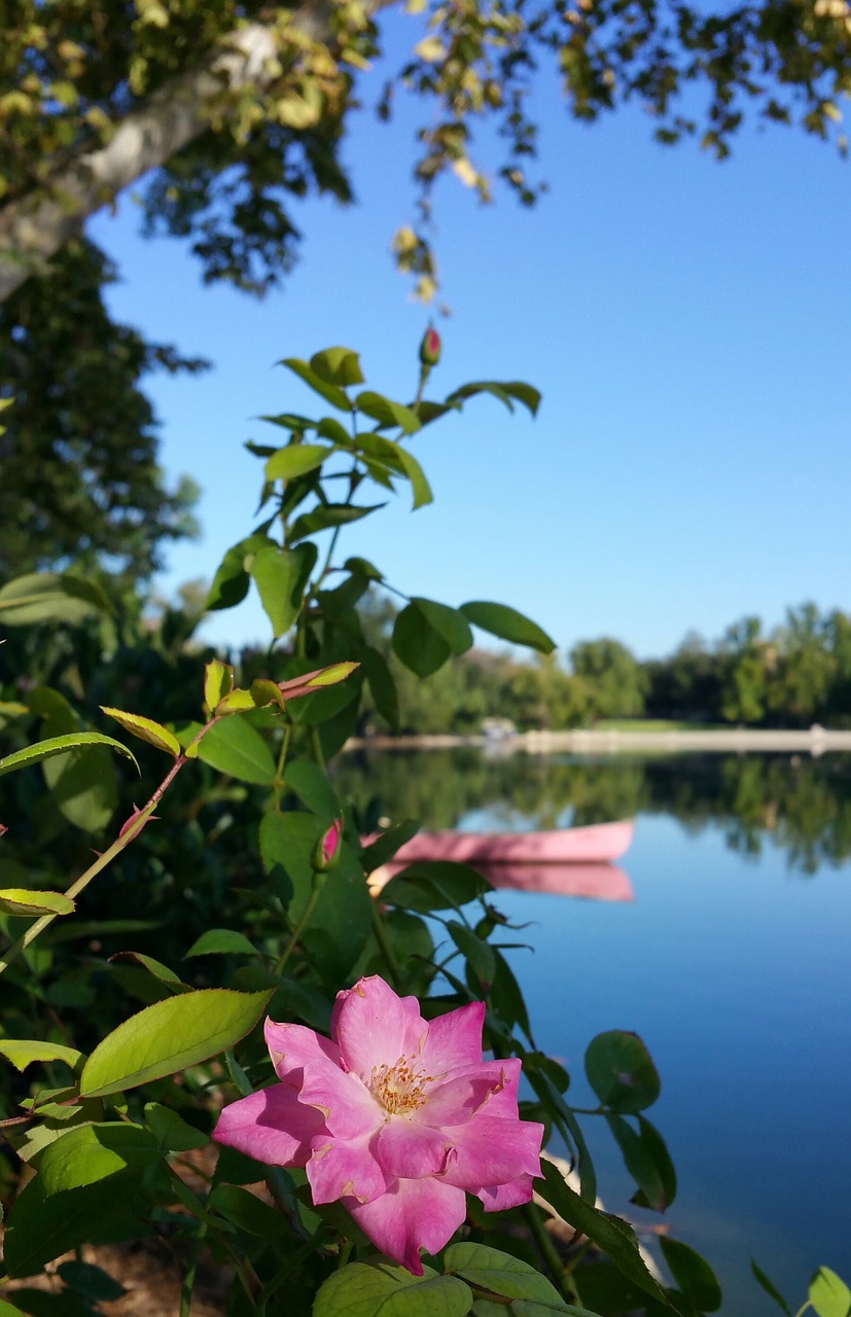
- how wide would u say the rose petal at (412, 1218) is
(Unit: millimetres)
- 27 mm
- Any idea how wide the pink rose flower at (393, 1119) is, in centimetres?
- 7.5 cm
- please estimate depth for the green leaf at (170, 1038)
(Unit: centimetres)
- 36.4 cm
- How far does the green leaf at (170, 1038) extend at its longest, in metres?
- 0.059 m
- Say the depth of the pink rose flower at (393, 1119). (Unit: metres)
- 0.351 m
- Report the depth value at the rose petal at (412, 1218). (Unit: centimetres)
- 33.4 cm
